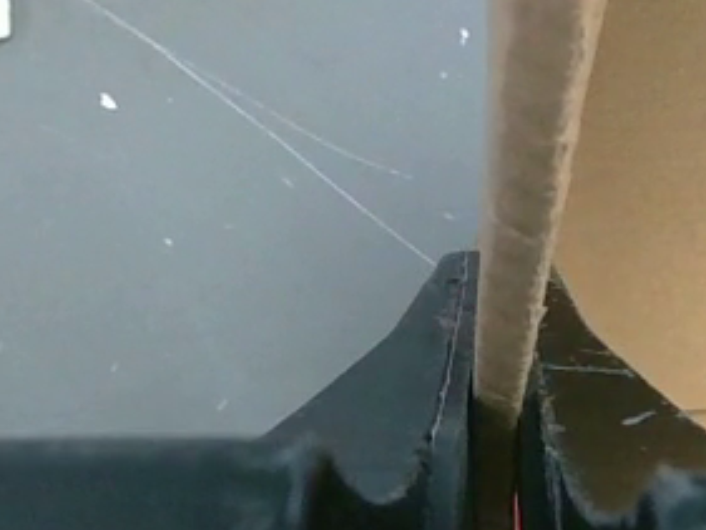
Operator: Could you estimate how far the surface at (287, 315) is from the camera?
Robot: 26.6 centimeters.
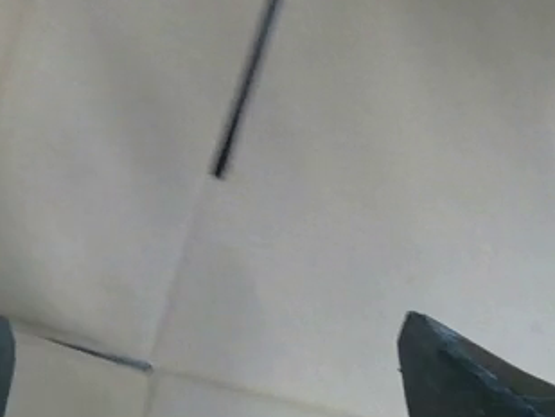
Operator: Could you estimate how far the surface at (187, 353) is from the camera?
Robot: 21.5 centimeters.
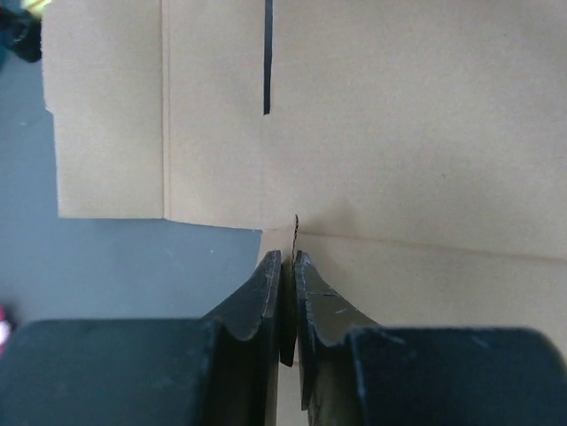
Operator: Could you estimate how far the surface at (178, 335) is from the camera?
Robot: 3.3 centimeters.
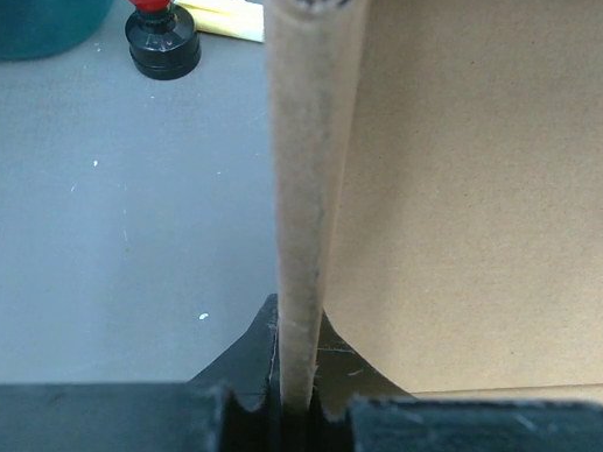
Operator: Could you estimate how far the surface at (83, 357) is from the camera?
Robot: 19.8 centimeters.
